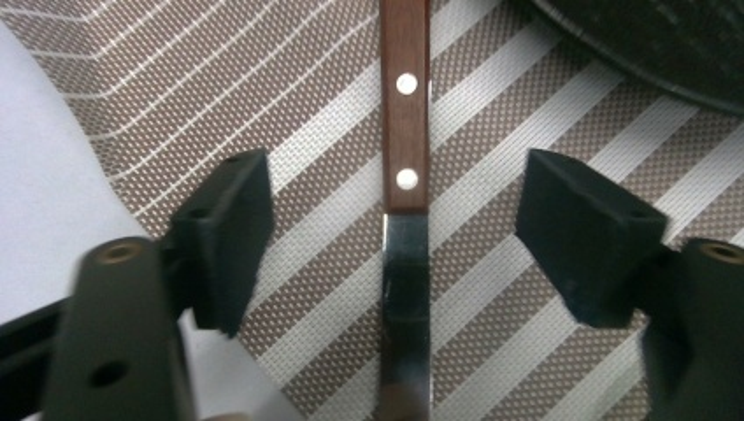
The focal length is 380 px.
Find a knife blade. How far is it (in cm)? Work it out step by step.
Pixel: (400, 299)
Opposite edges: (385, 210), (427, 210)
Span in pixels = 427 − 385 = 42 px
Actual span ≈ 1.2 cm
Depth = focal length × actual span ÷ span in pixels = 380 × 1.2 ÷ 42 = 10.9 cm
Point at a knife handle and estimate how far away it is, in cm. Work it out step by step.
Pixel: (404, 192)
Opposite edges: (383, 107), (427, 107)
Span in pixels = 427 − 383 = 44 px
Actual span ≈ 1.2 cm
Depth = focal length × actual span ÷ span in pixels = 380 × 1.2 ÷ 44 = 10.4 cm
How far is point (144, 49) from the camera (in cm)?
12.2
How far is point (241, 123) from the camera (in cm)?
11.9
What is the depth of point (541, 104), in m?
0.118
